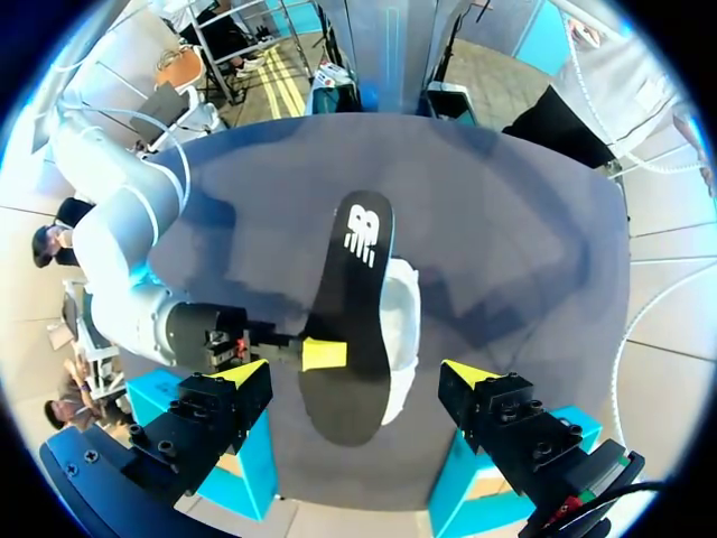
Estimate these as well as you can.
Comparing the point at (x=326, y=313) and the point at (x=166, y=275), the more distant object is the point at (x=166, y=275).
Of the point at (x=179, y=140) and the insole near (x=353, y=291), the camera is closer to the insole near (x=353, y=291).
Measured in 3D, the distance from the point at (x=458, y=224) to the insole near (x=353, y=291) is 11.3 inches.
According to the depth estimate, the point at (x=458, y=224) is 15.7 inches from the camera.
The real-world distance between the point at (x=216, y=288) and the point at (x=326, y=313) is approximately 13.9 inches.
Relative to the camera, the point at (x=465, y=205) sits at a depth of 15.7 inches.
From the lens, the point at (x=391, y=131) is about 16.3 inches away.
